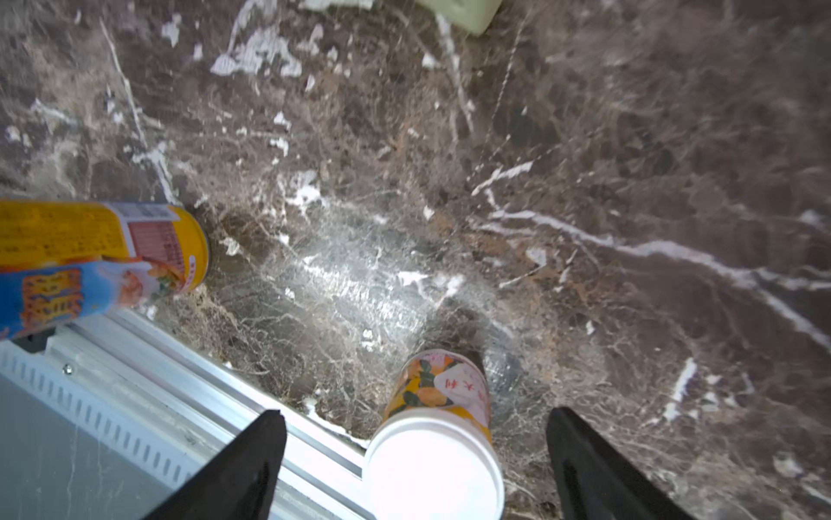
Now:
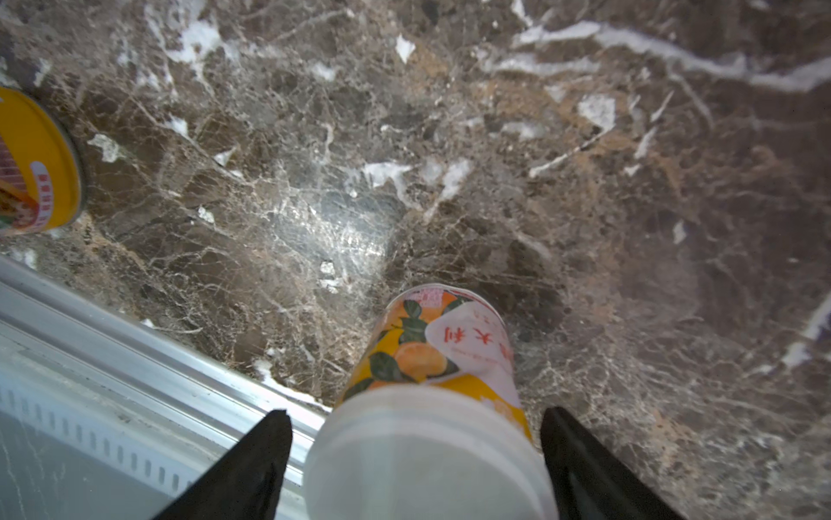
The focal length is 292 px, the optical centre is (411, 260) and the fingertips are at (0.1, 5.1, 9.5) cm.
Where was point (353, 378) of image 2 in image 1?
[392, 406]
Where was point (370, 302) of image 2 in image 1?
[395, 359]
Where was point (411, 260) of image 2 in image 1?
[425, 332]
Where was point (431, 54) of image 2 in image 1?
[443, 217]
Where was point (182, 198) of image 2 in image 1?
[275, 281]
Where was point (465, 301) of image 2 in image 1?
[459, 362]
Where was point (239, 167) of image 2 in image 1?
[318, 265]
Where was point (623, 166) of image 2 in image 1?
[553, 286]
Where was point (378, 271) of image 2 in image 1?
[402, 338]
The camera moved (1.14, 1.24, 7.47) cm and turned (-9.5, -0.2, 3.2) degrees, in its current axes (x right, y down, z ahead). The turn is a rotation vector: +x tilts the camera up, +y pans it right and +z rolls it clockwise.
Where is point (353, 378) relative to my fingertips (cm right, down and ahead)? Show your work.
Match in image 1: (392, 406)
Lens distortion: small
Corrected for the turn = (392, 406) rotated by (9.5, 0.2, -3.2) degrees = (401, 350)
Disparity in x = 401 - 353 = 48 px
Pixels from centre = 401 - 411 = -10 px
Depth = (focal length * move right - pixels from centre * move ahead) / disparity = (292 * 1.14 - (-10) * 7.47) / 48 = (332.88 - (-74.7)) / 48 = 407.58 / 48 = 8.5 cm
Right of the camera: about -1.7 cm
Down from the camera: about 3.2 cm
Offset = (right, down, depth) - fingertips = (-1.7, 3.2, 8.5) - (0.1, 5.1, 9.5) = (-1.8, -1.9, -1.0) cm
Would the fingertips close on that exact spot? no
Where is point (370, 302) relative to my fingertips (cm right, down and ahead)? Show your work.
Match in image 1: (395, 359)
Lens distortion: small
Corrected for the turn = (395, 359) rotated by (9.5, 0.2, -3.2) degrees = (401, 308)
Disparity in x = 401 - 370 = 31 px
Pixels from centre = 401 - 411 = -10 px
Depth = (focal length * move right - pixels from centre * move ahead) / disparity = (292 * 1.14 - (-10) * 7.47) / 31 = (332.88 - (-74.7)) / 31 = 407.58 / 31 = 13.1 cm
Right of the camera = (x - centre x) * depth / focal length = (370 - 411) * 13.1 / 292 = -1.8 cm
Down from the camera = (y - centre y) * depth / focal length = (302 - 260) * 13.1 / 292 = 1.9 cm
Offset = (right, down, depth) - fingertips = (-1.8, 1.9, 13.1) - (0.1, 5.1, 9.5) = (-1.9, -3.2, 3.6) cm
Would the fingertips close on that exact spot? no
